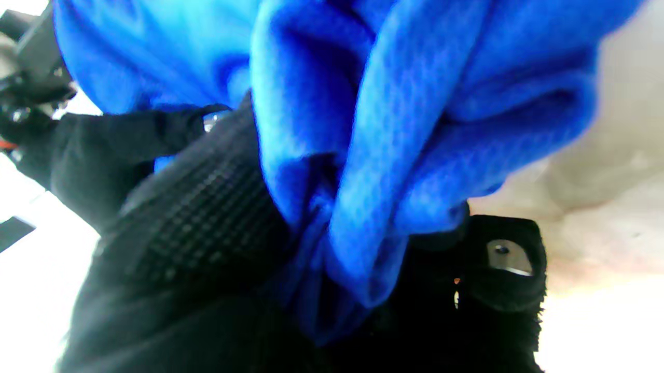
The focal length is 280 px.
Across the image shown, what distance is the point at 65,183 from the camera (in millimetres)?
148

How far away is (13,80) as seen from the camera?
0.140 m

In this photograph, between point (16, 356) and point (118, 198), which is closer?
point (118, 198)

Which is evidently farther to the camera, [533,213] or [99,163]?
[99,163]

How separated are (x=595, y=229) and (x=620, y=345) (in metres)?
0.066

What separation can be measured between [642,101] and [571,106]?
0.015 metres

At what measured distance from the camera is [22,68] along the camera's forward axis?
14.0 centimetres

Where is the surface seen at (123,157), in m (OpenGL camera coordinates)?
(-0.109, 0.017, -0.145)

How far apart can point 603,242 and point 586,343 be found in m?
0.075

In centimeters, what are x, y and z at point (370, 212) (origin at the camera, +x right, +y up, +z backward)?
(0.8, -0.5, -6.5)

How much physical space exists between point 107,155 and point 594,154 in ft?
0.648

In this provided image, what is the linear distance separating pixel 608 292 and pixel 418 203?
9.5cm

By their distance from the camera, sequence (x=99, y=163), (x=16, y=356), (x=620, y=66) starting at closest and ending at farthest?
(x=620, y=66) → (x=99, y=163) → (x=16, y=356)

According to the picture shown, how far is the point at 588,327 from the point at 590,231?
0.204 feet

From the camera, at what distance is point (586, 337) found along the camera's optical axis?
0.127 metres

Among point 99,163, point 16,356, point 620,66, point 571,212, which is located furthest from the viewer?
point 16,356

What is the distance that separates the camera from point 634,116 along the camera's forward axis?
6.3 cm

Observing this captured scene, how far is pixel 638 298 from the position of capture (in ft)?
0.305

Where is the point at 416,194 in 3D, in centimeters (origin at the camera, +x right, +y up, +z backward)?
(1.8, -0.1, -6.3)

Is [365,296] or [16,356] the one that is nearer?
[365,296]

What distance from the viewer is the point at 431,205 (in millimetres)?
63

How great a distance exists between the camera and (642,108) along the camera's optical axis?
0.198 ft

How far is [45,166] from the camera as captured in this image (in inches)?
6.20
